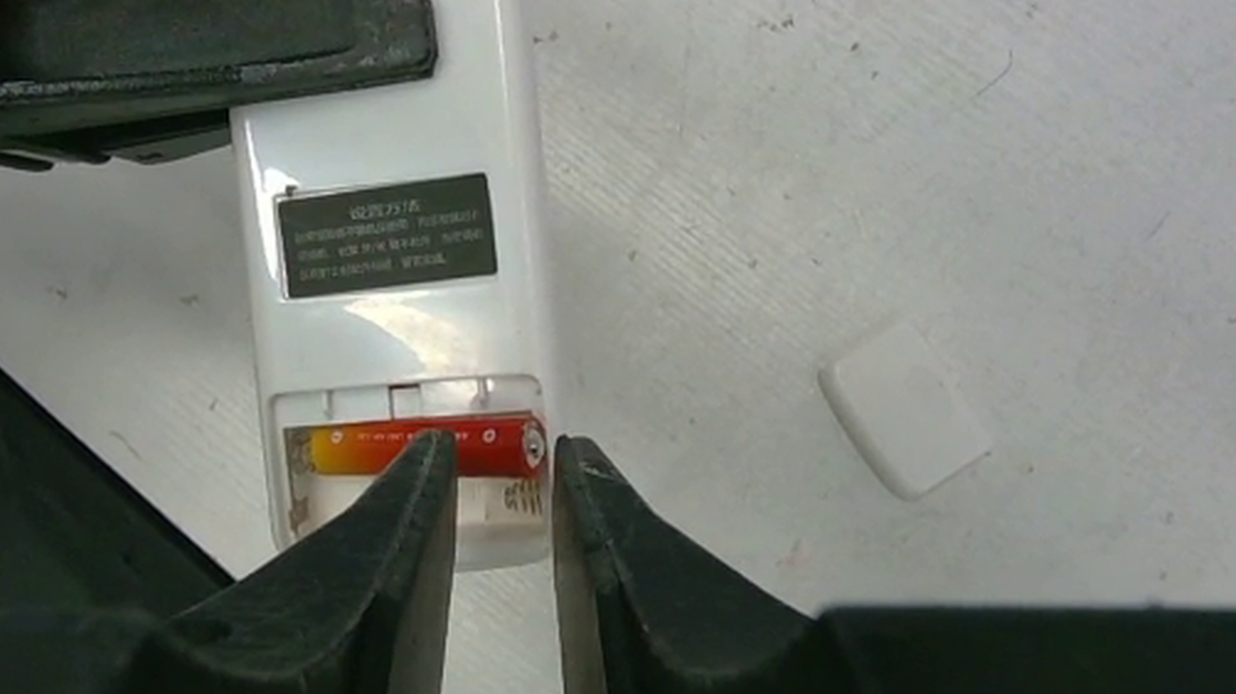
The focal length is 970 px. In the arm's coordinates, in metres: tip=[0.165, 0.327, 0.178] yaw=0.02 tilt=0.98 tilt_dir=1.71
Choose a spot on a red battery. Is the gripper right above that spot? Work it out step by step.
Red battery: at (501, 446)
Spot straight below the gripper: (512, 454)
Gap right in the image ≈ -0.002 m
Gap up in the image ≈ 0.001 m
Image right, in the arm's axes = (cos(yaw), sin(yaw)) = (cos(0.02), sin(0.02)) = (1.000, 0.020)
Image up, in the arm's axes = (-sin(yaw), cos(yaw)) = (-0.020, 1.000)
Move = gap right · image right + gap up · image up = -0.002 · (1.000, 0.020) + 0.001 · (-0.020, 1.000) = (-0.002, 0.001) m
Goal = tip + move = (0.165, 0.327) + (-0.002, 0.001) = (0.163, 0.328) m
Length of the move = √((-0.002)² + 0.001²) = 0.002 m
Lined up (within 0.02 m)? 0.002 < 0.02, so yes
